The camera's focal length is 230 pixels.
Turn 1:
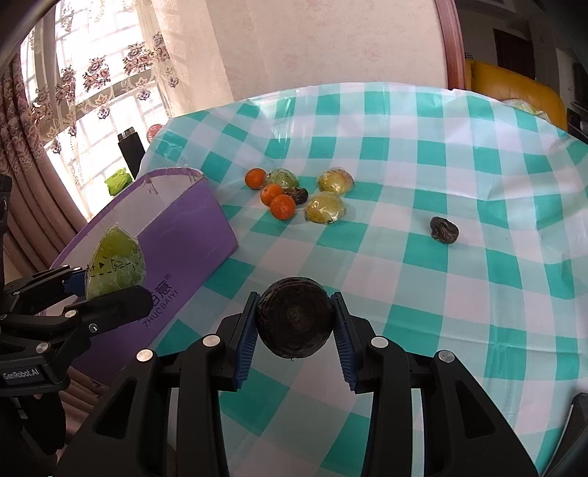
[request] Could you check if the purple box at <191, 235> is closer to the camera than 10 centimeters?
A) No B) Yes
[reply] A) No
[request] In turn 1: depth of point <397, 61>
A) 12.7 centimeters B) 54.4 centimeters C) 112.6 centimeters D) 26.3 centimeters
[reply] B) 54.4 centimeters
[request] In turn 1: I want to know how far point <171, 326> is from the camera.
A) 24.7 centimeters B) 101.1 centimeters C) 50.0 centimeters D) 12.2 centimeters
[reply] A) 24.7 centimeters
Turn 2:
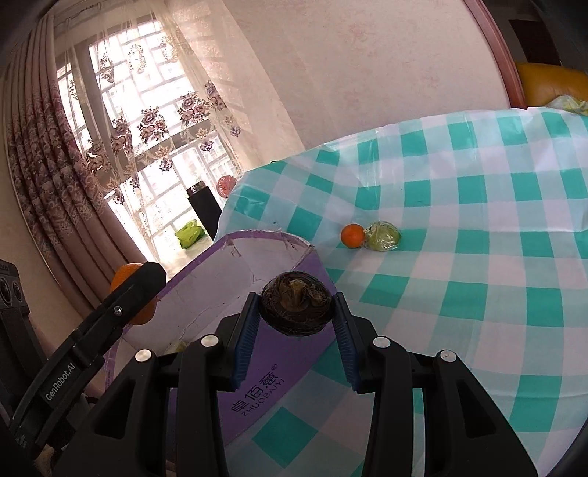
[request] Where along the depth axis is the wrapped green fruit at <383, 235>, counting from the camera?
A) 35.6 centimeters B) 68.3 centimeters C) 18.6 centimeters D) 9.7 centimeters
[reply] A) 35.6 centimeters
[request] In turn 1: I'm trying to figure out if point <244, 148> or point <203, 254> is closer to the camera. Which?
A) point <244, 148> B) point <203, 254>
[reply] B) point <203, 254>
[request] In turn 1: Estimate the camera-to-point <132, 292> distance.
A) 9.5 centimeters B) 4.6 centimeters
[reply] A) 9.5 centimeters
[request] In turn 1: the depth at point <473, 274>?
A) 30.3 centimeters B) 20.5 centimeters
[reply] B) 20.5 centimeters
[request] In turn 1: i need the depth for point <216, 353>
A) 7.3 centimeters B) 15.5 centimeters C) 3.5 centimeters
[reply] A) 7.3 centimeters
